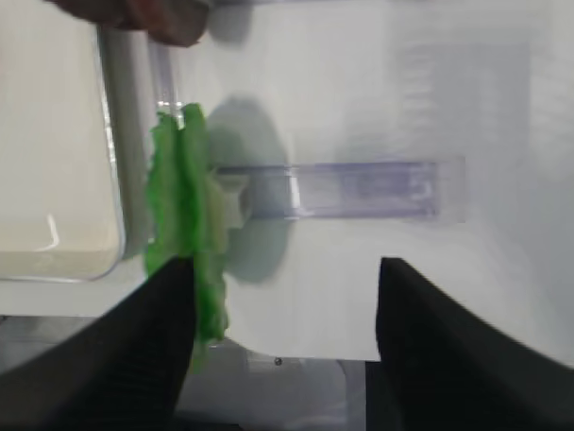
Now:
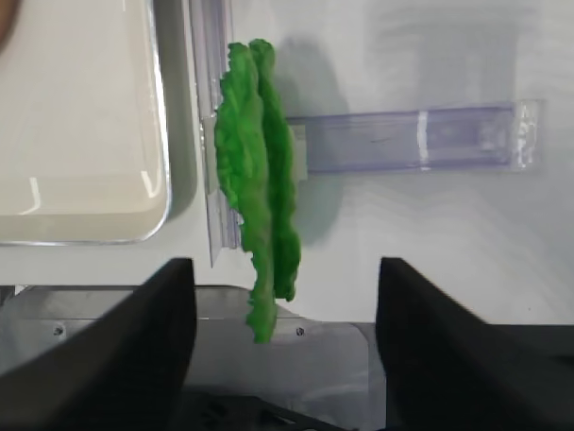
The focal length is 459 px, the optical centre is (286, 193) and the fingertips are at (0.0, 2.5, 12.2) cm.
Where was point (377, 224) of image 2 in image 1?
[317, 266]
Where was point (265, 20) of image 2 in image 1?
[209, 82]
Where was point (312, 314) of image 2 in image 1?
[262, 348]
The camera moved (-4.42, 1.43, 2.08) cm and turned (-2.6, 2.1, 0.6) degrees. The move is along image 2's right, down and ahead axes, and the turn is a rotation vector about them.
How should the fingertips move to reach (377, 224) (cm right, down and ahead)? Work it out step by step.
In image 1: (317, 266)
Lens distortion: small
Without the rotation = (317, 266) rotated by (2.6, -2.1, -0.6) degrees = (301, 244)
Disparity in x = 301 − 377 = -76 px
Pixels from centre = 301 − 286 = 15 px
Depth = (focal length × move right − pixels from centre × move ahead) / disparity = (459 × (-4.42) − 15 × 2.08) / (-76) = (-2028.78 − 31.2) / (-76) = -2059.98 / (-76) = 27.1 cm
Right of the camera = (x − centre x) × depth / focal length = (377 − 286) × 27.1 / 459 = 5.4 cm
Down from the camera = (y − centre y) × depth / focal length = (224 − 193) × 27.1 / 459 = 1.8 cm
From the fingertips = (right, down, depth) − fingertips = (5.4, 1.8, 27.1) − (0.0, 2.5, 12.2) = (5.4, -0.7, 14.9) cm
If I closed now, would that point be between the fingertips? no
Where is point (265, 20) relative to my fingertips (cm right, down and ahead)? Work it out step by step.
In image 1: (209, 82)
Lens distortion: small
Without the rotation = (209, 82) rotated by (2.6, -2.1, -0.6) degrees = (189, 60)
Disparity in x = 189 − 265 = -76 px
Pixels from centre = 189 − 286 = -97 px
Depth = (focal length × move right − pixels from centre × move ahead) / disparity = (459 × (-4.42) − (-97) × 2.08) / (-76) = (-2028.78 − (-201.76)) / (-76) = -1827.02 / (-76) = 24.0 cm
Right of the camera = (x − centre x) × depth / focal length = (265 − 286) × 24.0 / 459 = -1.1 cm
Down from the camera = (y − centre y) × depth / focal length = (20 − 193) × 24.0 / 459 = -9.0 cm
From the fingertips = (right, down, depth) − fingertips = (-1.1, -9.0, 24.0) − (0.0, 2.5, 12.2) = (-1.1, -11.5, 11.8) cm
If I closed now, would that point be between the fingertips? no
